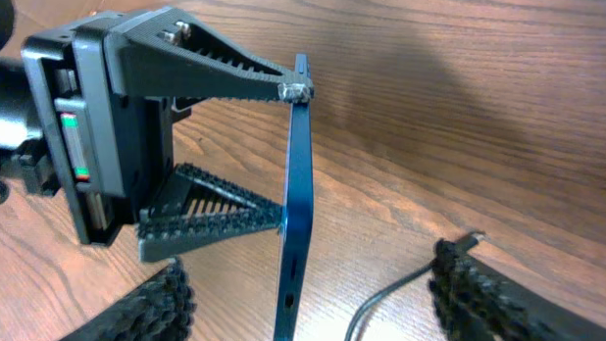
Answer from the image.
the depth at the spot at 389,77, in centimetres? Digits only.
31.2

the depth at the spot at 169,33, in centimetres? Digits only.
12.0

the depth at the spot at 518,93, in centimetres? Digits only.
25.5

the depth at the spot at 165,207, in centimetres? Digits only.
17.5

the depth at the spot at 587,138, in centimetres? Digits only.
22.5

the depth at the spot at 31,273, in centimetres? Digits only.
49.0

